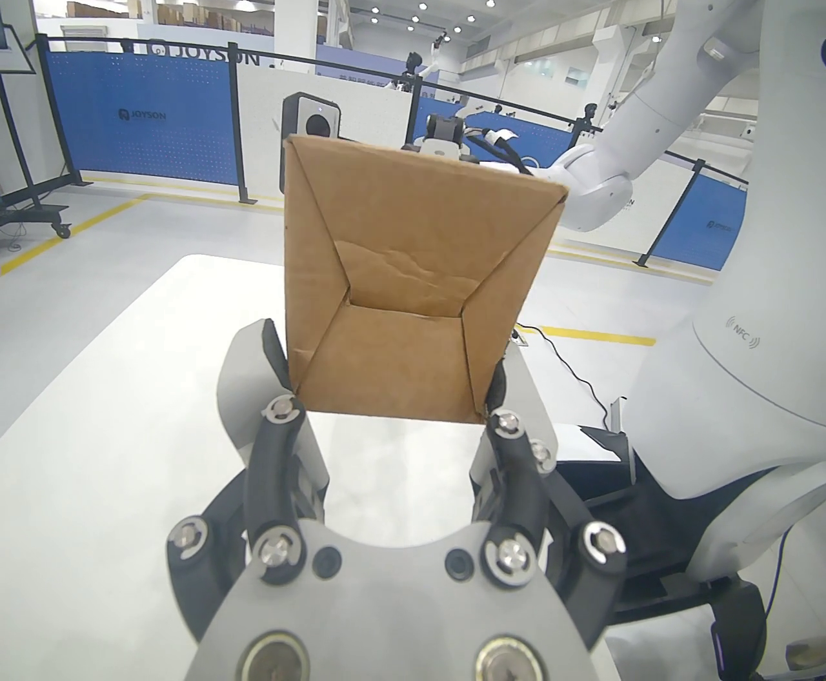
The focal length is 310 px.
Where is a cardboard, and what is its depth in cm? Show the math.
Location: (411, 258)
Opposite edges: (285, 268), (520, 307)
Size in pixels = sqrt((520 - 285)**2 + (307 - 268)**2) = 238 px
Physical size ~ 7.7 cm
Distance from the camera = focal length * physical size / size in pixels = 310 * 7.7 / 238 = 10.0 cm
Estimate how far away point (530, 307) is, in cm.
215.2
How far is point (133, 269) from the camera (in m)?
1.671
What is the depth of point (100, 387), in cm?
35.5
